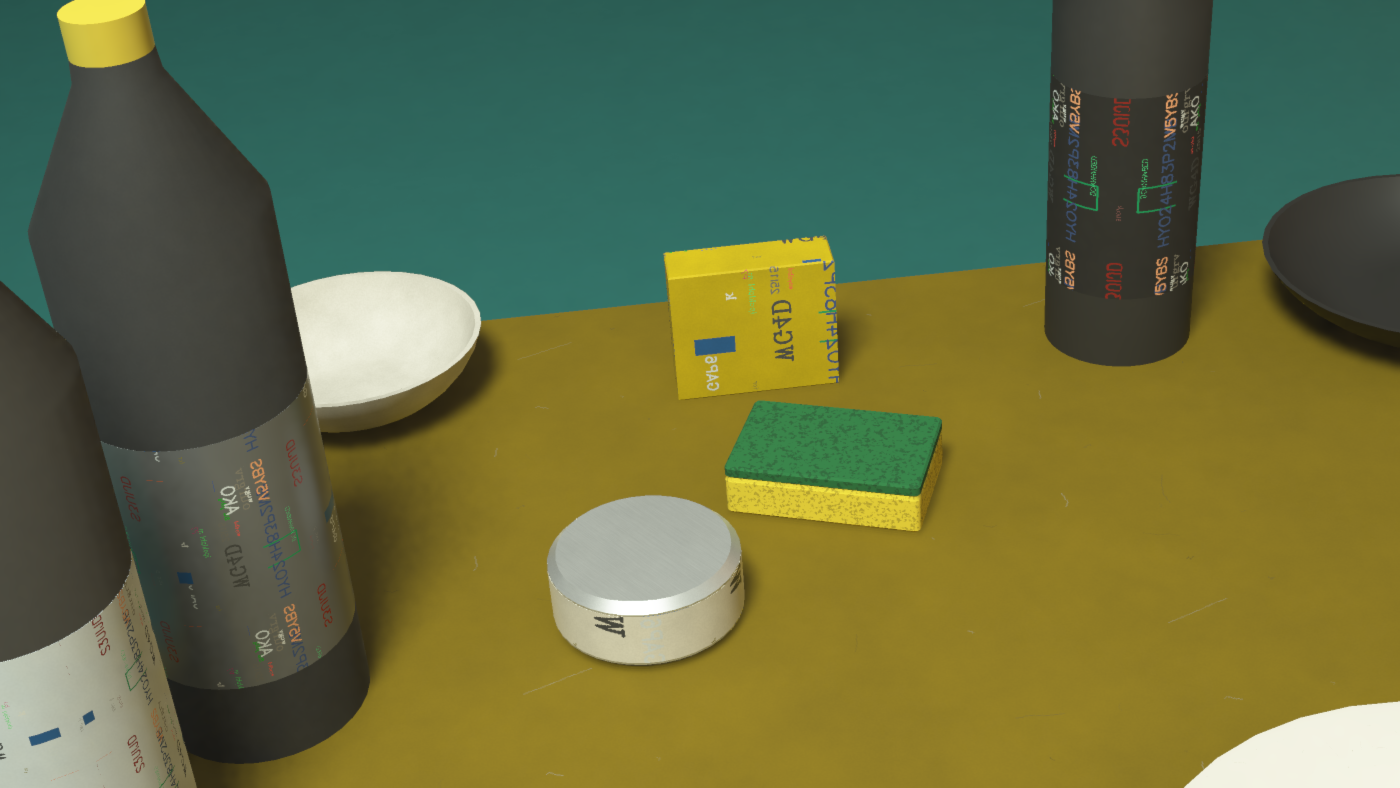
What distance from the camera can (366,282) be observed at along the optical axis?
109.3 cm

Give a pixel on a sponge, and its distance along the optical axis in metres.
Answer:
(835,465), 0.923 metres

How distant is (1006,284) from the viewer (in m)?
1.109

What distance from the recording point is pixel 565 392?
3.429 ft

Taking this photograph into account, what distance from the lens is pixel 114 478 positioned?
0.752 metres

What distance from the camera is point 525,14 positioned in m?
3.174

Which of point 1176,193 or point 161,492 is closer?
point 161,492

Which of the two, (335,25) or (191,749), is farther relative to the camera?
(335,25)

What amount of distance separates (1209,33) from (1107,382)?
18.2 centimetres

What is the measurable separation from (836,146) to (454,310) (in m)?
1.668

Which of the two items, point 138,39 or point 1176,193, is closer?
point 138,39

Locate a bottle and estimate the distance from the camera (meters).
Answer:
(198,397), 0.726 meters

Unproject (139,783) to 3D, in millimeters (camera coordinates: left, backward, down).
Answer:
(194, -690, 135)

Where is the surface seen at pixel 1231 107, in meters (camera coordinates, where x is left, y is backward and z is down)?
(-0.721, -2.698, -0.389)

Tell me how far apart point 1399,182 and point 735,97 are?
178.9 centimetres

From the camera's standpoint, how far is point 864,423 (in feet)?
3.122

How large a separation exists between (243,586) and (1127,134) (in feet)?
1.544

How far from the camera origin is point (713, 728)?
32.13 inches

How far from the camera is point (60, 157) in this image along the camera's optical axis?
0.701m
